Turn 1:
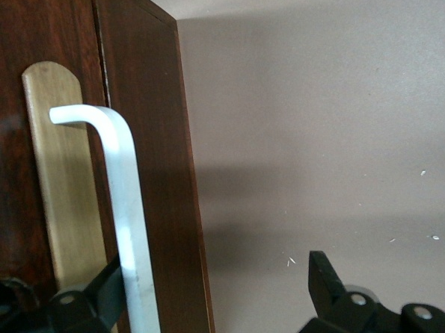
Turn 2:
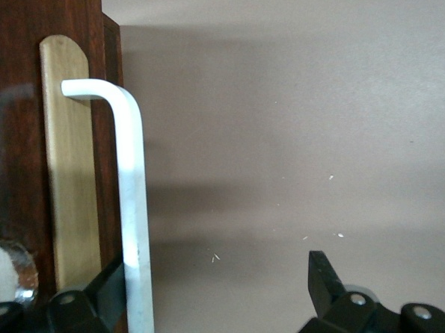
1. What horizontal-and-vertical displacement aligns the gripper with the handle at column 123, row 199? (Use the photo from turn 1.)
left: 0.039 m; up: 0.048 m
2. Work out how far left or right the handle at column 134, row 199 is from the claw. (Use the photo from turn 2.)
left: 0.036 m
